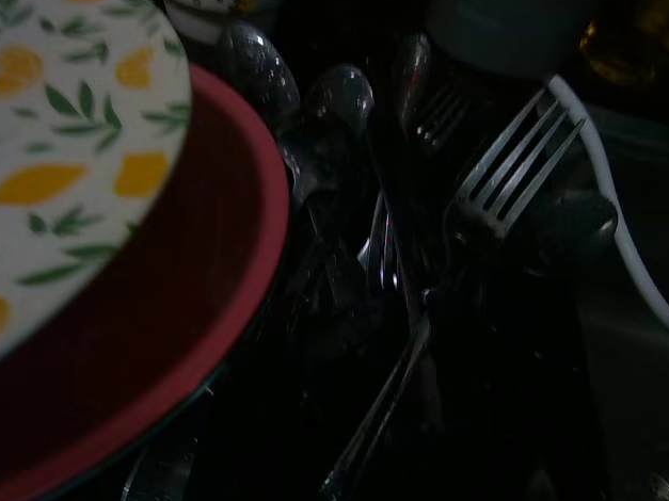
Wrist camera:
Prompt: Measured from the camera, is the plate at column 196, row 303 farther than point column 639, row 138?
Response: Nope

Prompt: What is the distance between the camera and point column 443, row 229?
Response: It's 16.8 centimeters away.

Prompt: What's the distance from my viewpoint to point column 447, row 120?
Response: Looks like 24.5 centimeters.

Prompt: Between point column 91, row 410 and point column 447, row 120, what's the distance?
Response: The distance is about 21.7 centimeters.

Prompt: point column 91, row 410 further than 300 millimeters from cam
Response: Nope

